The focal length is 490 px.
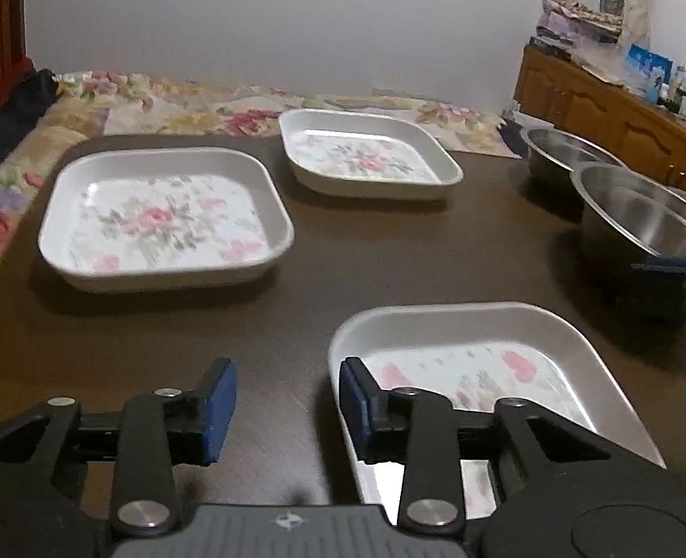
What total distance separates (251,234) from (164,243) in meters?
0.057

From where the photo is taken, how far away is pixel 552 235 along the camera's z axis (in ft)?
1.319

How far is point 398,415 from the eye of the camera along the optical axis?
108 mm

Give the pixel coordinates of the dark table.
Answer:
(155,327)

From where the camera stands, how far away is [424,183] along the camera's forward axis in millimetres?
387

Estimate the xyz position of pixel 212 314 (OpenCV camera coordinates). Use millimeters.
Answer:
(-69, 19, 253)

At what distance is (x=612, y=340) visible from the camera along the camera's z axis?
29.4 cm

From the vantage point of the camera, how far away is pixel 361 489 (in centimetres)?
17.9

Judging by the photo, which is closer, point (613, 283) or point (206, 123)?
point (613, 283)

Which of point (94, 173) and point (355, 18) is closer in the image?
point (94, 173)

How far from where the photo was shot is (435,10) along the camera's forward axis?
6.715ft

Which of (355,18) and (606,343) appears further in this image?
(355,18)

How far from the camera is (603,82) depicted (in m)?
1.703

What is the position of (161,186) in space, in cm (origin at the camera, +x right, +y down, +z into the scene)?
(-13.4, -6.8, 34.1)

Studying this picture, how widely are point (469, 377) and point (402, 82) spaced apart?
2262 millimetres

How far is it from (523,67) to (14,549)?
8.728ft

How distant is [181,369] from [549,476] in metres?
0.186

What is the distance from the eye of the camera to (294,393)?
0.727 feet
